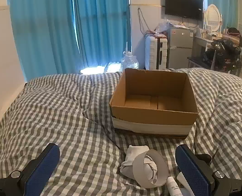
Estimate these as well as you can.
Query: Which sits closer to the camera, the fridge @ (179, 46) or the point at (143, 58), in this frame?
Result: the fridge @ (179, 46)
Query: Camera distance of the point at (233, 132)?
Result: 26.8 centimeters
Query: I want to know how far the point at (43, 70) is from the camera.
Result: 116.4 centimeters
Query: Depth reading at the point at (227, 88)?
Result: 43.1 centimeters
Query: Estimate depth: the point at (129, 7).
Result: 194.9 centimeters
